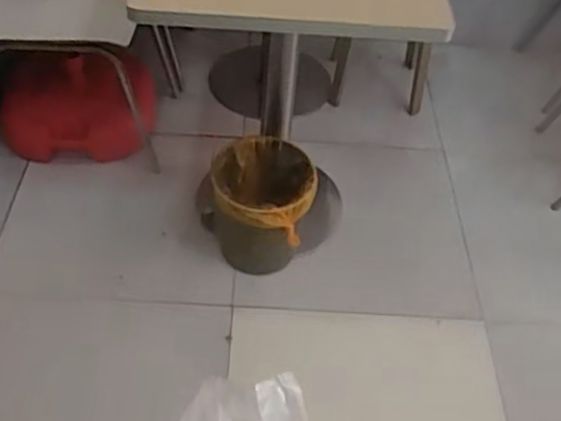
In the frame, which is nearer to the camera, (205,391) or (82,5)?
(205,391)

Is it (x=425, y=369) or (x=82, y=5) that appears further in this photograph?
(x=82, y=5)

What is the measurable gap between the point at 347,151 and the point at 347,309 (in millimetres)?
554

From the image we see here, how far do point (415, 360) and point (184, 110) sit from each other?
108.6 cm

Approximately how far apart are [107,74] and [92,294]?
56.4cm

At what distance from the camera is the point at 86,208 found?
5.824ft

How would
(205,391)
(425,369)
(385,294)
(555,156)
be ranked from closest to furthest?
(205,391) → (425,369) → (385,294) → (555,156)

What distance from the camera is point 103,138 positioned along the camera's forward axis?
71.25 inches

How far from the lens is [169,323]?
156.3 centimetres

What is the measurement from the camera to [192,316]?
1565 millimetres

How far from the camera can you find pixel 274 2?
5.359ft

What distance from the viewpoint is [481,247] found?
1769 mm

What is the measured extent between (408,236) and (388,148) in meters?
0.327

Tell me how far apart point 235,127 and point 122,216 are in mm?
470

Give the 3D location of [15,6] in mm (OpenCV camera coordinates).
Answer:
(-652, -501, 1619)

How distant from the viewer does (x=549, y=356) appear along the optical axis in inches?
59.91

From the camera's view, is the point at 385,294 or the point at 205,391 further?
the point at 385,294

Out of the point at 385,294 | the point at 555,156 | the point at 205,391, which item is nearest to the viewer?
the point at 205,391

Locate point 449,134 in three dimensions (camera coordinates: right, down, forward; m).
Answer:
(0.505, -0.229, 2.023)

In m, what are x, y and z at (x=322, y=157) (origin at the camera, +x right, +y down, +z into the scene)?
(0.120, -0.155, 1.950)

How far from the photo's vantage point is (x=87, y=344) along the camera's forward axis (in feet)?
5.181

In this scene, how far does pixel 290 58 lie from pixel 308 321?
0.606 m

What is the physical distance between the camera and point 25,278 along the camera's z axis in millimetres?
1593
